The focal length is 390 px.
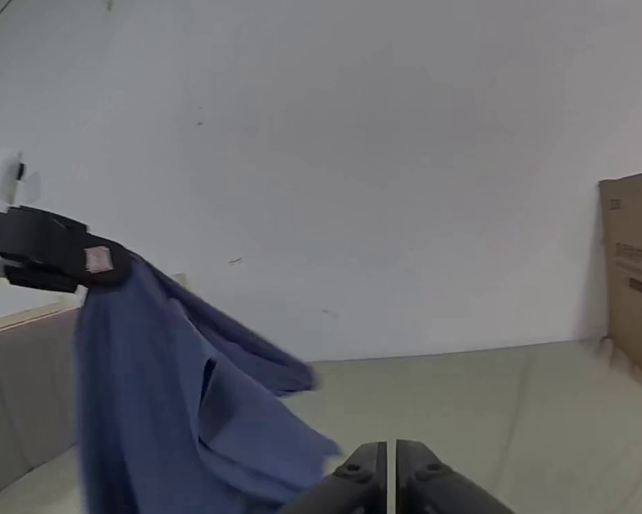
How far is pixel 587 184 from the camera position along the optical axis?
3.279ft

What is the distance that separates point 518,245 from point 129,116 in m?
1.64

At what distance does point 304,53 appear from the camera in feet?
4.17

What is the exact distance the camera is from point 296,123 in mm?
1301

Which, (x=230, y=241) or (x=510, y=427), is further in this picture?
(x=230, y=241)

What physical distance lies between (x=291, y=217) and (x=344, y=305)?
350 mm

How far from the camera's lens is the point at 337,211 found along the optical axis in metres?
1.28

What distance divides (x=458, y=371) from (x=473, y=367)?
0.05 metres

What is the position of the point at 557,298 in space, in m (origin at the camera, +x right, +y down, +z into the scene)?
(0.741, 0.125, 1.063)

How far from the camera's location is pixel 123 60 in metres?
1.56

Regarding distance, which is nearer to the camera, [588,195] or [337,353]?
[588,195]

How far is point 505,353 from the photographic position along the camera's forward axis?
1.07 metres

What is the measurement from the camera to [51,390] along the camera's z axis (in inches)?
34.22

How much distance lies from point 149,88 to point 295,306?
1.13m

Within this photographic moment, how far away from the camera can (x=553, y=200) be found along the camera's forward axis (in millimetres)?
1042

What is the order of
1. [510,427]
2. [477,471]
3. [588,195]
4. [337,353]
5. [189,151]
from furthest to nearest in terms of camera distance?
[189,151] → [337,353] → [588,195] → [510,427] → [477,471]

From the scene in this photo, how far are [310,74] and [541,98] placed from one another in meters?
0.77

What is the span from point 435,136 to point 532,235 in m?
0.43

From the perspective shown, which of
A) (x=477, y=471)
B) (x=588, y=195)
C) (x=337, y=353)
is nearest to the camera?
(x=477, y=471)

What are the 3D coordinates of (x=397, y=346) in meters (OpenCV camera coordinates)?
(0.251, 0.299, 1.253)

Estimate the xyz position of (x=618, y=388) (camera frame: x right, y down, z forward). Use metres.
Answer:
(0.670, 0.295, 0.673)

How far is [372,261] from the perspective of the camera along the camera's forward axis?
1.26 m

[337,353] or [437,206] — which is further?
[337,353]
